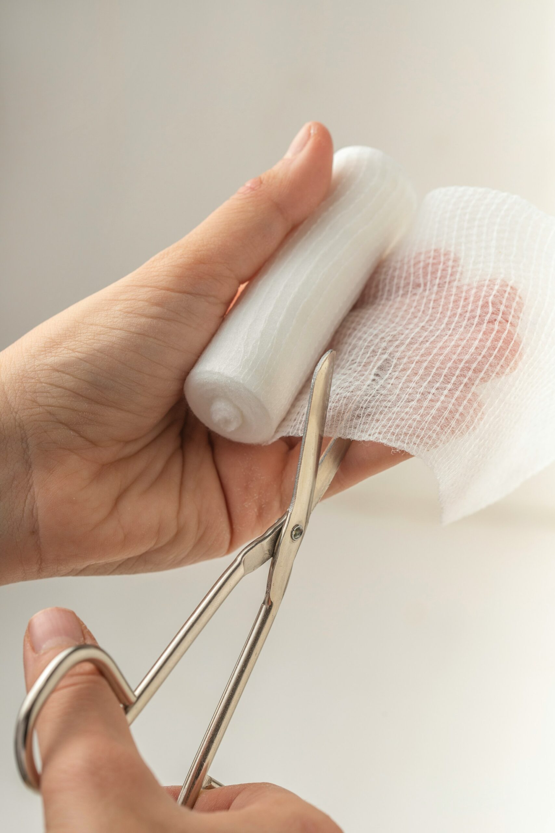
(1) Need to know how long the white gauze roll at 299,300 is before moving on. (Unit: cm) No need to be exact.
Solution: 11 cm
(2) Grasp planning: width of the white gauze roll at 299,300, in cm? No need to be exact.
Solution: 3 cm
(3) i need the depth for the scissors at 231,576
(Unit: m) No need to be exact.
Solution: 0.31 m
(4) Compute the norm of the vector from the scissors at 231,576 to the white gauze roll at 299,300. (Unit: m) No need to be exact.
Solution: 0.10 m
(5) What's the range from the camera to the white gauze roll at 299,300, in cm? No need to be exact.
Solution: 36 cm
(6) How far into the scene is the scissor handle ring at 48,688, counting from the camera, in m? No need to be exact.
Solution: 0.25 m
